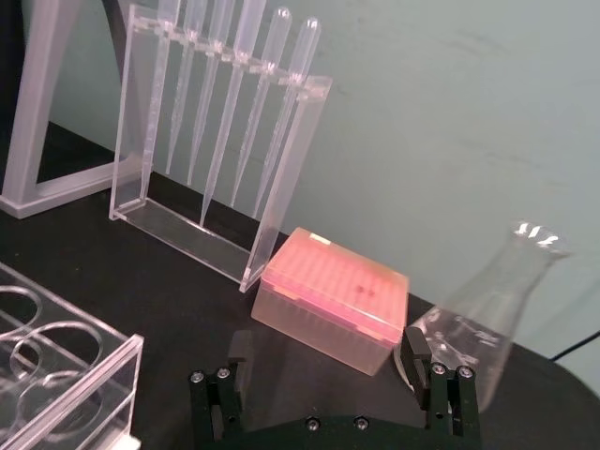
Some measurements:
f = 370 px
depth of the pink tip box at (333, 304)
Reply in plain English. Close to 0.279 meters.
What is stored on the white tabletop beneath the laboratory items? The tabletop is black rather than white, and it holds items including a pipette rack, a box and a flask.
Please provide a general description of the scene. The photo shows laboratory items on a black table against a pale, plain wall. A clear rack holding plastic pipettes stands behind a box with a pinkish lid, with a transparent flask to the right and part of a clear holder with round openings to the left. The dark jaws of a gripper are visible along the bottom edge.
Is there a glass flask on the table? Yes, a transparent flask stands on the table.
